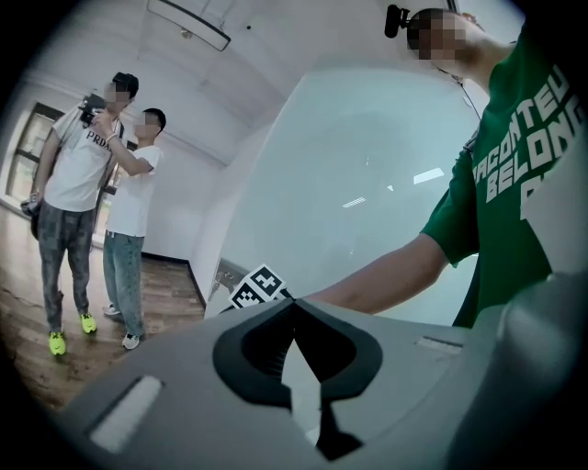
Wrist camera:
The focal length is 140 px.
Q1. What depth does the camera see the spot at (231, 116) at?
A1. 2.00 metres.

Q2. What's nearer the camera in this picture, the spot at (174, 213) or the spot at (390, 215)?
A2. The spot at (390, 215).

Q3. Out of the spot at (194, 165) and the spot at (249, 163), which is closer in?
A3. The spot at (249, 163).

